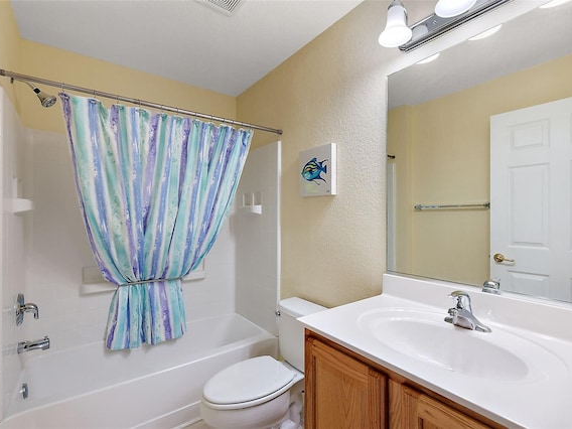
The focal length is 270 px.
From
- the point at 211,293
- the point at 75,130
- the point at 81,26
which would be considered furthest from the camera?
the point at 211,293

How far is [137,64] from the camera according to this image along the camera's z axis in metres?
2.11

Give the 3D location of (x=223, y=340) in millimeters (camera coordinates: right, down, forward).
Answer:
(-568, 1146, 2472)

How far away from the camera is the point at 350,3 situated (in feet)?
4.73

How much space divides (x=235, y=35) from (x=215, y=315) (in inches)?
88.5

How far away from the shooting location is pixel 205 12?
1535mm

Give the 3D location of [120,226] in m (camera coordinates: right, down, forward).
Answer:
(-0.97, 0.07, 1.61)

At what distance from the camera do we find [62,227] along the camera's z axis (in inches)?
76.5

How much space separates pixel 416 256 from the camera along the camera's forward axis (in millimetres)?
1250

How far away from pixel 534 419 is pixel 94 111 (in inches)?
78.4

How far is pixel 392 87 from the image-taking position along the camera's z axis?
1.32 metres

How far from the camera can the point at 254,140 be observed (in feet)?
7.99

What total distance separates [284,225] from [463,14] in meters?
1.49

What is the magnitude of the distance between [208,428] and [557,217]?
2.05m

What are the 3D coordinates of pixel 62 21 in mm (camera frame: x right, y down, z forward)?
(-1324, -1146, 1640)

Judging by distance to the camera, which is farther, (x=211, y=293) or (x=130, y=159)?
(x=211, y=293)

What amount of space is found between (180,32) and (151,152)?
78cm

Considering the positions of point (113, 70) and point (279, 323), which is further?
point (113, 70)

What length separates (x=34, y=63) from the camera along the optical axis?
1.85 metres

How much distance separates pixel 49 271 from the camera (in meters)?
1.89

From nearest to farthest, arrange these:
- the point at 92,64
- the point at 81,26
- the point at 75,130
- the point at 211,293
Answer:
the point at 75,130, the point at 81,26, the point at 92,64, the point at 211,293

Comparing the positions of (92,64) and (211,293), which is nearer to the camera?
(92,64)

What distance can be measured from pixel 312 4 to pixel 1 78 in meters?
1.54
